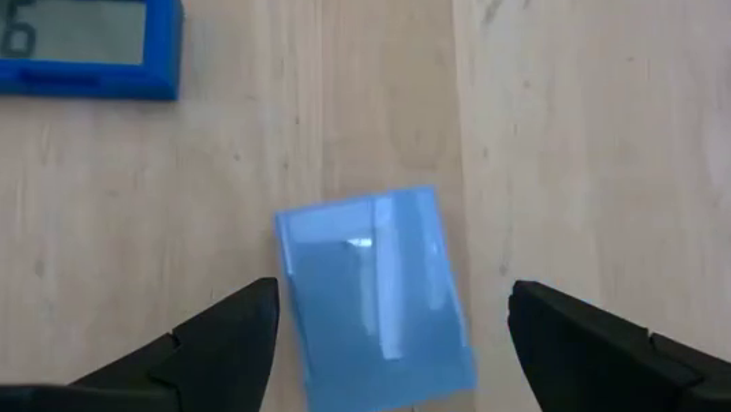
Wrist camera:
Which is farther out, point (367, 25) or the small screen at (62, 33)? point (367, 25)
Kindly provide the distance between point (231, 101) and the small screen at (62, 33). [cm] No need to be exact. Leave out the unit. 5
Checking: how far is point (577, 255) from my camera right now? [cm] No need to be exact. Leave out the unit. 15
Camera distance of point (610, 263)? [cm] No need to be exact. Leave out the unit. 15
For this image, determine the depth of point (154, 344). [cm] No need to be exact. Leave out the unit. 7
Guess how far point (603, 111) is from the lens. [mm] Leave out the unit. 156
